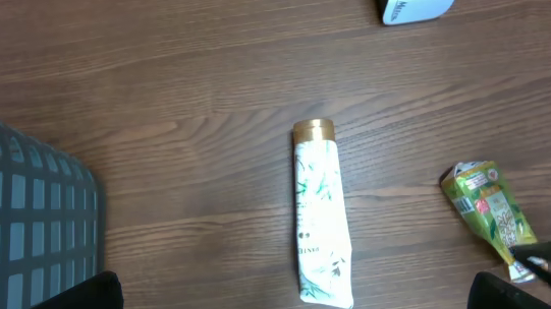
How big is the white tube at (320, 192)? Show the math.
Actual size ≈ 20.2 cm
Endpoints: (315, 119), (328, 304)
Size in pixels = √((328 - 315)² + (304 - 119)²) = 185 px
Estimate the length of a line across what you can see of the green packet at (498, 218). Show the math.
Actual size ≈ 5.3 cm
Endpoints: (476, 234), (517, 205)
Size in pixels = √((517 - 476)² + (234 - 205)²) = 50 px
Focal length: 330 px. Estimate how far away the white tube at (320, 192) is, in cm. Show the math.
Depth = focal length · actual size / size in pixels = 330 · 20.2 / 185 = 36.0 cm
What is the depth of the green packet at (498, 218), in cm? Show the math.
Depth = focal length · actual size / size in pixels = 330 · 5.3 / 50 = 35.0 cm
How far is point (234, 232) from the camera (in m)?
0.395
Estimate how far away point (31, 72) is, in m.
0.415
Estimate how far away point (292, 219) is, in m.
0.398
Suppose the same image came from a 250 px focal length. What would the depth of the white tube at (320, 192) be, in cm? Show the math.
Depth = focal length · actual size / size in pixels = 250 · 20.2 / 185 = 27.3 cm
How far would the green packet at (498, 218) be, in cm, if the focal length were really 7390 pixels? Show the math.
Depth = focal length · actual size / size in pixels = 7390 · 5.3 / 50 = 783.3 cm
